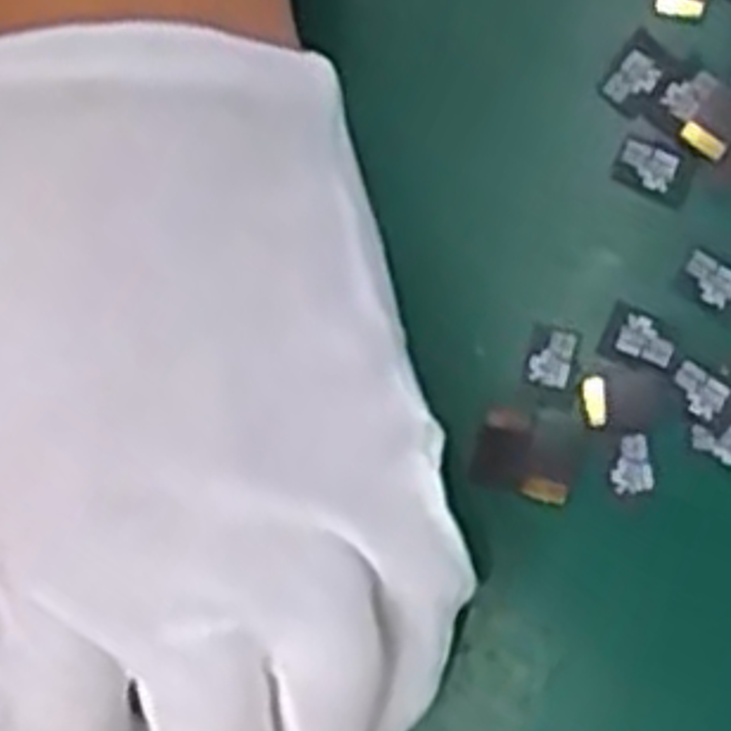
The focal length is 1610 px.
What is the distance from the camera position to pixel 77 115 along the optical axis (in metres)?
0.269

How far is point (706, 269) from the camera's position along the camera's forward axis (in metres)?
0.310

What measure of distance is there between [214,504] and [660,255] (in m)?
0.108

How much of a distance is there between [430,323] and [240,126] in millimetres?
58

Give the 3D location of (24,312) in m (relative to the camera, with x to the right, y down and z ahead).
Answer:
(-0.053, -0.008, 0.261)

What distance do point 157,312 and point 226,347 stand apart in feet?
0.041

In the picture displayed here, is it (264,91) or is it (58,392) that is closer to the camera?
(58,392)

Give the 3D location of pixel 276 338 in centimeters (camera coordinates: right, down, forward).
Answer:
(-1.5, -0.5, 27.2)

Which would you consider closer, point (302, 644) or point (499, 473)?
point (302, 644)

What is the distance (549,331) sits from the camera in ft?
1.020

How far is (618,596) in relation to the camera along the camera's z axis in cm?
30.7

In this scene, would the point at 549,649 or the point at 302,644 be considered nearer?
the point at 302,644

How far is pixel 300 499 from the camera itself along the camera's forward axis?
10.47 inches

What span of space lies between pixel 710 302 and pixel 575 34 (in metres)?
0.061

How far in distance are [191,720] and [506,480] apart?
0.080 metres

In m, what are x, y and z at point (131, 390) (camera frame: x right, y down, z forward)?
(-0.036, 0.004, 0.256)

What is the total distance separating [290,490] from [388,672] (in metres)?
0.039

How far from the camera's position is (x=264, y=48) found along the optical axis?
0.289 metres

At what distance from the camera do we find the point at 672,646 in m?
0.304

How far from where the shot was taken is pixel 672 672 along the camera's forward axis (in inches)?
11.96

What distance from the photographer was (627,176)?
318 millimetres
